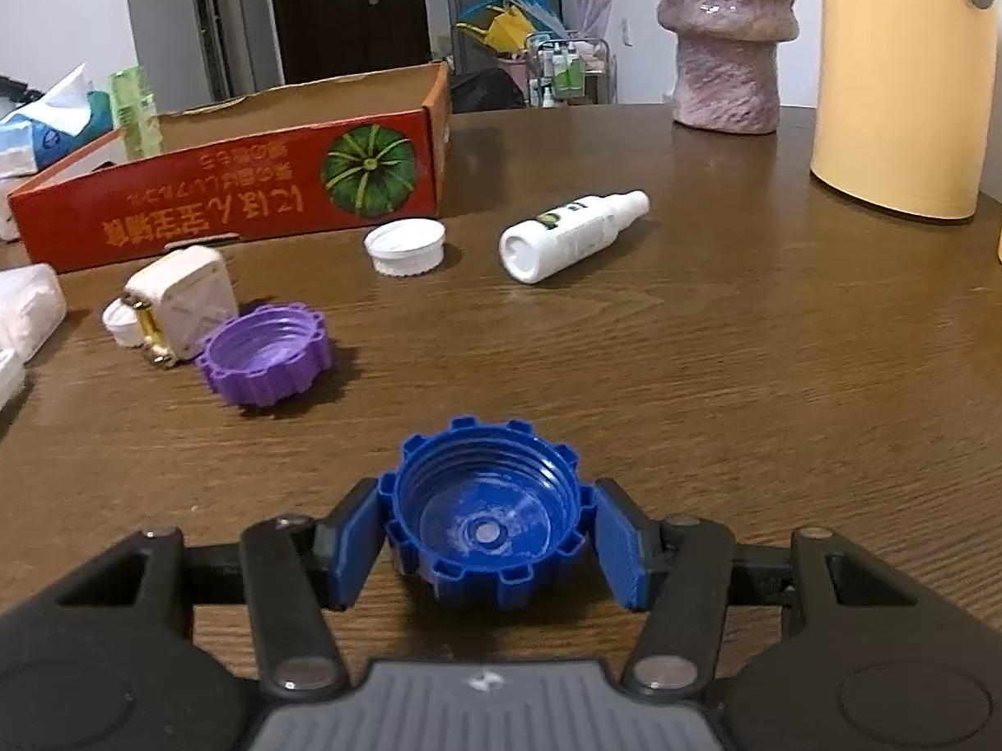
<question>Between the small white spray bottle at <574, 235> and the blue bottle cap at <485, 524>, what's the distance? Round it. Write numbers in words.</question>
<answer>Eighteen centimetres</answer>
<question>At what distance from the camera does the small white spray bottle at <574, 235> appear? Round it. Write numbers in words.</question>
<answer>Twenty-nine centimetres</answer>
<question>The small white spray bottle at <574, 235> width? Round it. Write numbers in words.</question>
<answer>Three centimetres</answer>
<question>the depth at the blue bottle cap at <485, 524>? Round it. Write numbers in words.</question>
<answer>Fourteen centimetres</answer>
